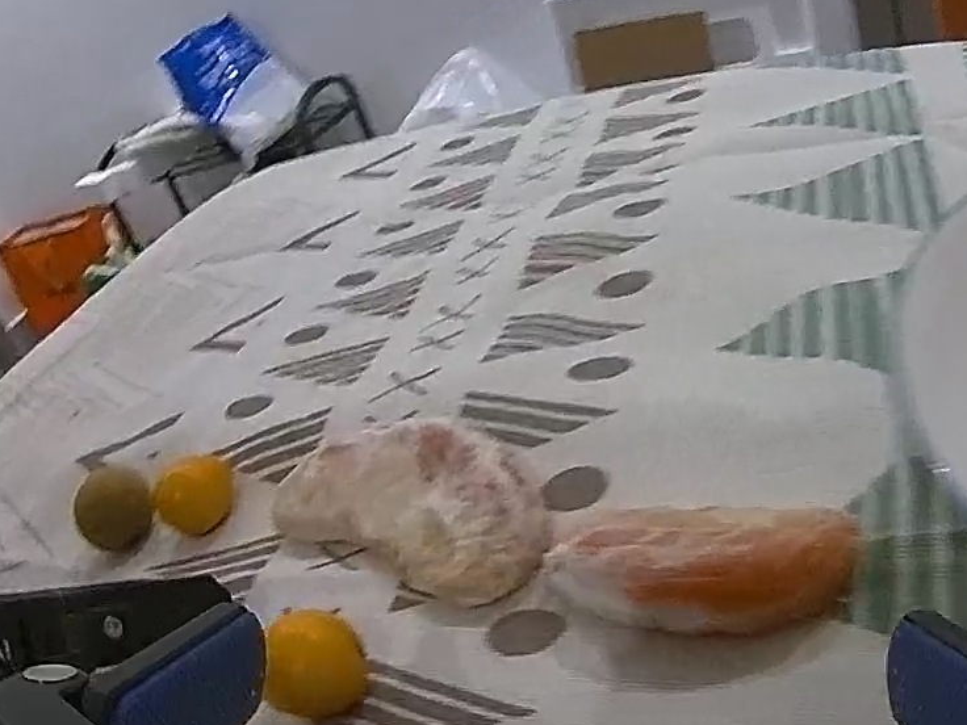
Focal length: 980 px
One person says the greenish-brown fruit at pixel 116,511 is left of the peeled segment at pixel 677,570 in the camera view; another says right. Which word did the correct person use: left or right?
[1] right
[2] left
[2]
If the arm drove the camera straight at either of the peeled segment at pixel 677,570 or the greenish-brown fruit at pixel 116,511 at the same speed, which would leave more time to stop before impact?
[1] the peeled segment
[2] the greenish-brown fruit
[2]
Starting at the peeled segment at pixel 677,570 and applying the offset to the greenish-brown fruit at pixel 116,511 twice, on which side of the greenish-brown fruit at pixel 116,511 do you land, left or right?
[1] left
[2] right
[1]
